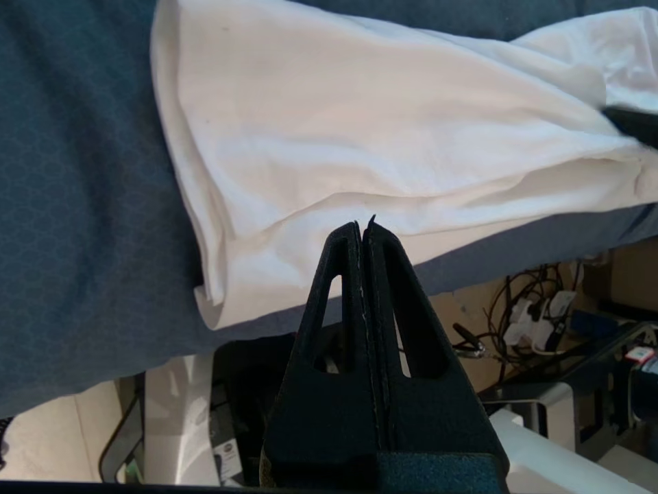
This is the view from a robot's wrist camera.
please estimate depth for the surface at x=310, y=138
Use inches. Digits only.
9.1
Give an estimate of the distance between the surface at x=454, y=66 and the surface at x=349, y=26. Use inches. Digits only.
3.4
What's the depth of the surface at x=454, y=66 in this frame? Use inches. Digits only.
10.7
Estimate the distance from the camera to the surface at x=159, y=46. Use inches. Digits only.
7.1
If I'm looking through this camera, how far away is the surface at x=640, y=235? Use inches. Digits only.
21.8
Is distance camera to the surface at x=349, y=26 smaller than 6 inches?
no
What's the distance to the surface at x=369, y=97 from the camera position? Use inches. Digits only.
9.8
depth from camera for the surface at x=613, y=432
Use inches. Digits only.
22.8
